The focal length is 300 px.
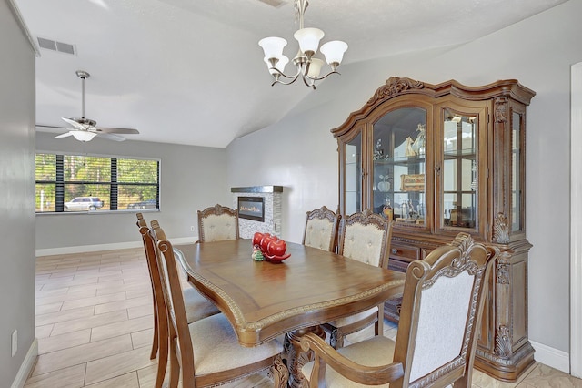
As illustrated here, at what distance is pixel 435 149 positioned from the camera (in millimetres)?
2486

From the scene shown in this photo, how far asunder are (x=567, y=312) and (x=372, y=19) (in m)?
2.65

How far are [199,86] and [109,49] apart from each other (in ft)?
4.26

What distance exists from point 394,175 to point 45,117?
18.6 feet

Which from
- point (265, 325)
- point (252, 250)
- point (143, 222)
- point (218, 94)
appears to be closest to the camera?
point (265, 325)

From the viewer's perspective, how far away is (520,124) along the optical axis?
89.7 inches

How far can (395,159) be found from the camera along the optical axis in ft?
9.70

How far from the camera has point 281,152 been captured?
17.9 ft

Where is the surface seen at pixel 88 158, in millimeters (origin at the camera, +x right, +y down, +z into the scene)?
(-4213, -729, 6215)

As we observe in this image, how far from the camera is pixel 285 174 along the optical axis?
17.6ft

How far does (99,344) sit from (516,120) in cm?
378

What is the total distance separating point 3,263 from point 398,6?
3.06 meters

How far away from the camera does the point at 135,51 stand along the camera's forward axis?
11.7 feet

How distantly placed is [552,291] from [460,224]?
2.54 feet

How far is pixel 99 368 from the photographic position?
2174 mm

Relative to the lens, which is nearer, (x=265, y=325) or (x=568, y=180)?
(x=265, y=325)

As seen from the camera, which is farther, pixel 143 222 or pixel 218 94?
pixel 218 94

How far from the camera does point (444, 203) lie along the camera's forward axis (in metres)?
2.45

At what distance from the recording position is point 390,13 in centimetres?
232

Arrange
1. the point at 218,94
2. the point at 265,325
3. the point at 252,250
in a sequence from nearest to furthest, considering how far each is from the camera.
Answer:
the point at 265,325
the point at 252,250
the point at 218,94

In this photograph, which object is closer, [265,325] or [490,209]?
[265,325]

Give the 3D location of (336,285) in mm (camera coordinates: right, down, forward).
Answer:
(238, 484, 1581)

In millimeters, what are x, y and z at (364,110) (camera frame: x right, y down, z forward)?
(749, -851, 3053)
